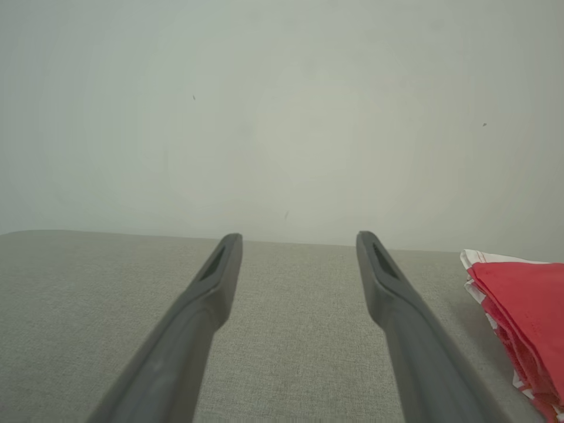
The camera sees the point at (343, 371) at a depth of 237mm.
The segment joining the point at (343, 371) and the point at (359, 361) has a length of 19mm.
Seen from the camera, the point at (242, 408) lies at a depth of 215mm.
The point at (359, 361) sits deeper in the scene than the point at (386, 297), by 166mm.
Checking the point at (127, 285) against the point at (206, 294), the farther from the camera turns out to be the point at (127, 285).
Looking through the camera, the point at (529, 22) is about 448mm away.
